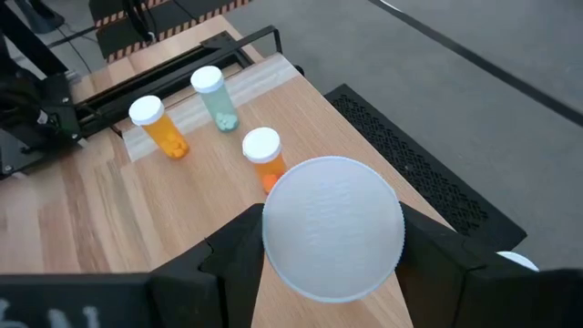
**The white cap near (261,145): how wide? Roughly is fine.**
3 centimeters

